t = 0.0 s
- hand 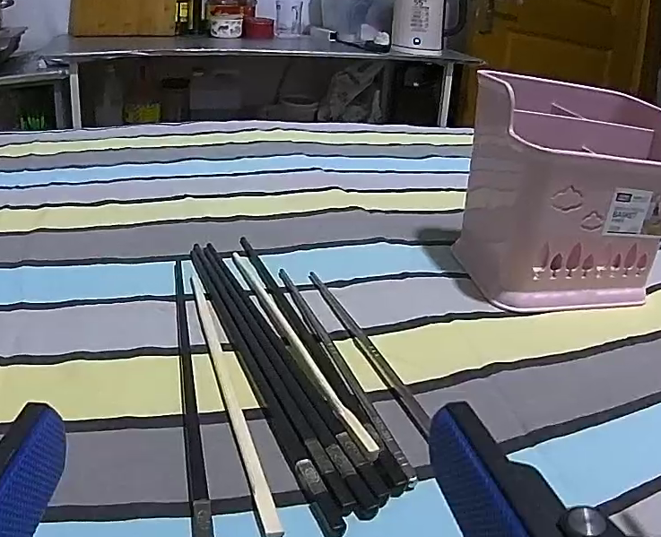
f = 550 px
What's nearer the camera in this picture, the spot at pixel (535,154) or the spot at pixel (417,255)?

The spot at pixel (535,154)

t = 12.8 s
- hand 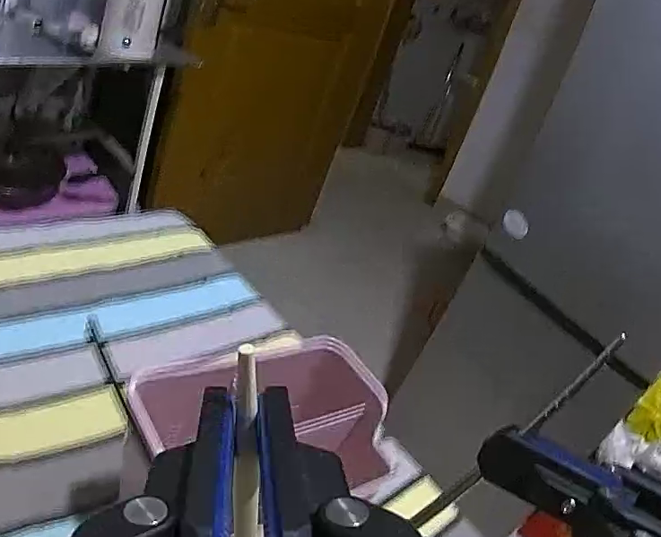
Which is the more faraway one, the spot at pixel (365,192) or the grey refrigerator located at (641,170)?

The spot at pixel (365,192)

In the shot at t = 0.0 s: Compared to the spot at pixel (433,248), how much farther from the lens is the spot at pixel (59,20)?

About 100.8 centimetres

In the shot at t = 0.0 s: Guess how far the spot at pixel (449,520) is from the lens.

About 20.7 centimetres

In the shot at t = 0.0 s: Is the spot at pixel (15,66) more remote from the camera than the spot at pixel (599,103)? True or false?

True

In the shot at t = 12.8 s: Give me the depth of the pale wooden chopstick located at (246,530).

About 12.0 centimetres

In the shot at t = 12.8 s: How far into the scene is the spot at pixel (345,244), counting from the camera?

About 240.2 centimetres

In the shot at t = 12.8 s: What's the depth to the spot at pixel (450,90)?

About 397.9 centimetres

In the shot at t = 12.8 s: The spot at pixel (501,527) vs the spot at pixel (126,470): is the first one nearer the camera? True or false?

False

